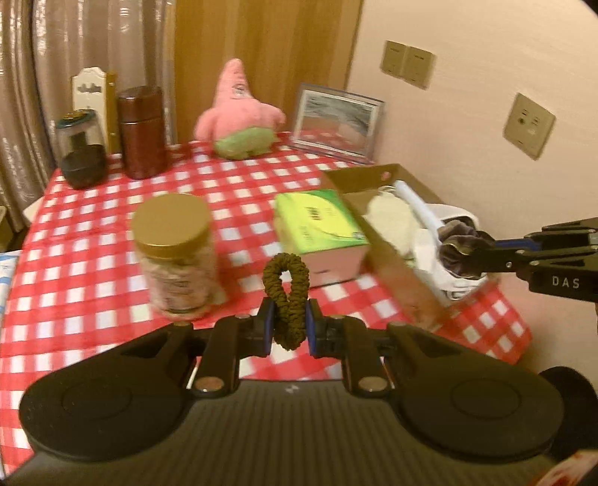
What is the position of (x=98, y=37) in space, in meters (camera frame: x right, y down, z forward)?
(-0.991, -1.022, 0.877)

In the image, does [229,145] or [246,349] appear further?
[229,145]

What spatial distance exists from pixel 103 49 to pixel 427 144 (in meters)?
1.547

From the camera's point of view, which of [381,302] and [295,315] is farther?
[381,302]

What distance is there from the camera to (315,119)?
676 millimetres

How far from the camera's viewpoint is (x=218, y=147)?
61.3cm

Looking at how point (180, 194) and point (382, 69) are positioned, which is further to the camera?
point (382, 69)

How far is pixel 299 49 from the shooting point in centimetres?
64.3

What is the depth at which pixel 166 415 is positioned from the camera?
0.044m

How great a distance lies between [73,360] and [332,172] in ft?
1.792

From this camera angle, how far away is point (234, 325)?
9.2 centimetres

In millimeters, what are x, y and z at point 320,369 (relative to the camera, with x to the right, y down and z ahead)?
(35, 162, 312)

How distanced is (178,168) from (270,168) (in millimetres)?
220

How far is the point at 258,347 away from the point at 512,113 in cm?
53.9

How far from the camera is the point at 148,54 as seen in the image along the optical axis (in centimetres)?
107.3

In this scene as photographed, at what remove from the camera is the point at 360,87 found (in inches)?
28.49

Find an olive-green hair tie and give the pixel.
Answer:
(286, 292)

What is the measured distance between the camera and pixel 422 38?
47.0cm

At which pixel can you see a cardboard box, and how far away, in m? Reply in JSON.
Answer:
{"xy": [358, 176], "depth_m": 0.576}
